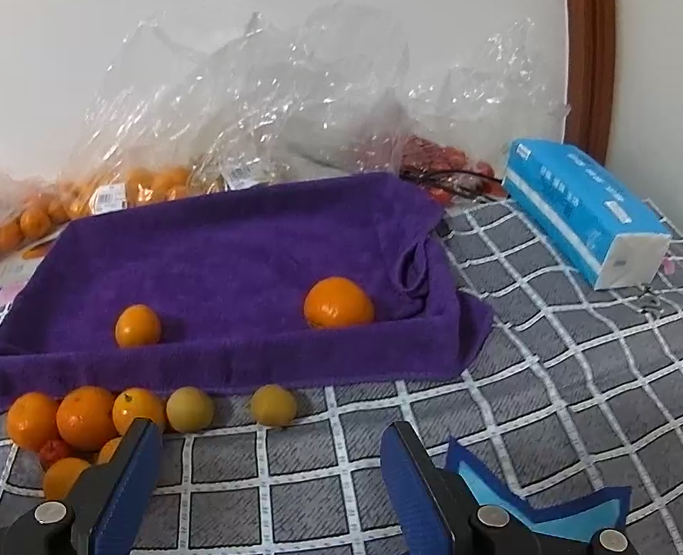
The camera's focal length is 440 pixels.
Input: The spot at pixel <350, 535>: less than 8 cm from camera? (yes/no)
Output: No.
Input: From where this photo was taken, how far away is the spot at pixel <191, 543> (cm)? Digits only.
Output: 17.4
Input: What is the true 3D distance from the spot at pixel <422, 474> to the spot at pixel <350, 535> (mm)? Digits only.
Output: 123
